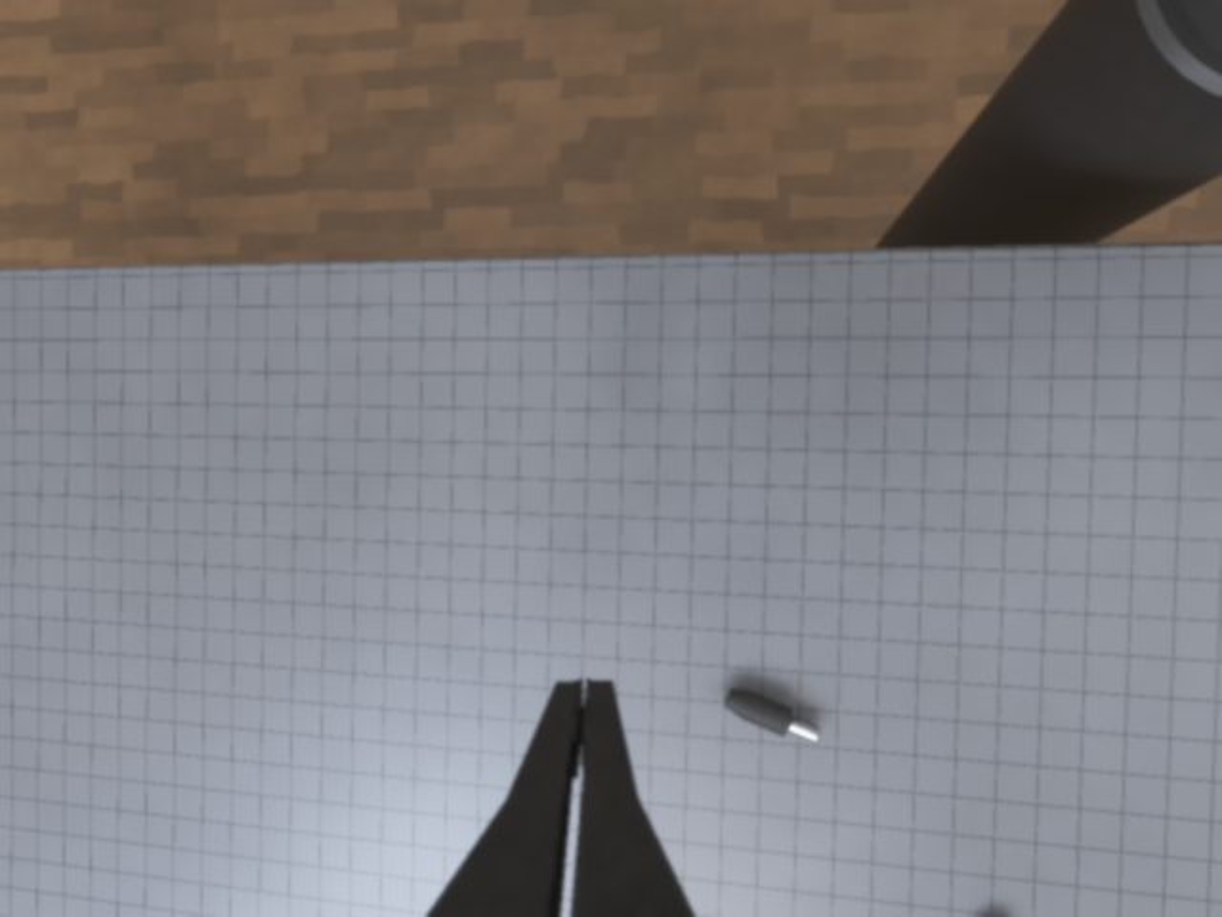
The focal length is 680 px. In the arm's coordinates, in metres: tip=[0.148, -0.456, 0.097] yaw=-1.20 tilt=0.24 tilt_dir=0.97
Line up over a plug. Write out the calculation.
Plug: at (768, 715)
Going straight down, the gripper lands at: (629, 610)
Error right in the picture ≈ 0.047 m
Error up in the picture ≈ -0.032 m
Picture right, in the arm's axes = (cos(yaw), sin(yaw)) = (cos(-1.20), sin(-1.20)) = (0.362, -0.932)
Picture up, in the arm's axes = (-sin(yaw), cos(yaw)) = (0.932, 0.362)
Move = error right · picture right + error up · picture up = 0.047 · (0.362, -0.932) + (-0.032) · (0.932, 0.362) = (-0.013, -0.055) m
Goal = tip + move = (0.148, -0.456) + (-0.013, -0.055) = (0.135, -0.511) m
Length of the move = √((-0.013)² + (-0.055)²) = 0.057 m
Lined up to begin with (within 0.02 m)? 0.057 ≥ 0.02, so no
